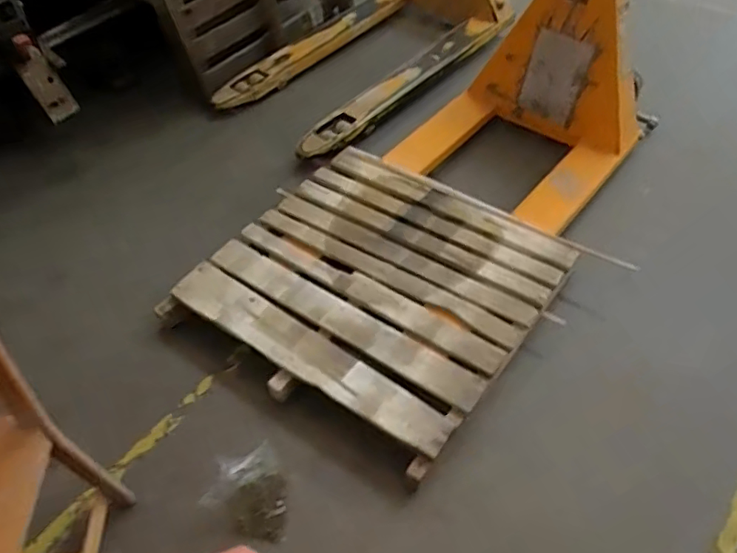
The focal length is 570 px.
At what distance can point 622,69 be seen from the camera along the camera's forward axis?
2101 millimetres

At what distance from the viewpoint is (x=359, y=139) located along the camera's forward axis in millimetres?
2462

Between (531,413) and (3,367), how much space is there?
1.280 metres

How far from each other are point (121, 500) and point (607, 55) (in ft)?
7.096

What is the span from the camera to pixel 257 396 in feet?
5.401

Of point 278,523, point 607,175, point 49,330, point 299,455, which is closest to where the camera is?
point 278,523

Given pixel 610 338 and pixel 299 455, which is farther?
pixel 610 338

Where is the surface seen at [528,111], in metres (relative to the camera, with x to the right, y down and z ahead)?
(0.663, -0.684, 2.340)

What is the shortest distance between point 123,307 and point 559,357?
4.916ft

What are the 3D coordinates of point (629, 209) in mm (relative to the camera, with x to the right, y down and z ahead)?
(965, -248, 2092)

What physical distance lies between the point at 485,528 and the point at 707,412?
29.59 inches

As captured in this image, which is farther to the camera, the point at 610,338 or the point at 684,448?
the point at 610,338

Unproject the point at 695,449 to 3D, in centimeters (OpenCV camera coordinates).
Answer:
(89.6, 47.5, 154.7)

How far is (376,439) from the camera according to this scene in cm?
155.9

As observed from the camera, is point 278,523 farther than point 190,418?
No

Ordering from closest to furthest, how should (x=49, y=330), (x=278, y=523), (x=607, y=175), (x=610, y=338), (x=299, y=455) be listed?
(x=278, y=523) → (x=299, y=455) → (x=610, y=338) → (x=49, y=330) → (x=607, y=175)

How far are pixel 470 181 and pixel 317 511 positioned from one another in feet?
4.647

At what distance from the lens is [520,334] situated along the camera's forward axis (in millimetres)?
1634

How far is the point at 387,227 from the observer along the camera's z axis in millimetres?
1960

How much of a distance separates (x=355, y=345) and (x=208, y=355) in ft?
1.674

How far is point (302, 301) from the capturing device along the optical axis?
1.690 metres

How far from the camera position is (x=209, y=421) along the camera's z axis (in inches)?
63.84

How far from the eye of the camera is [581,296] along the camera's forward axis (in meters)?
1.835
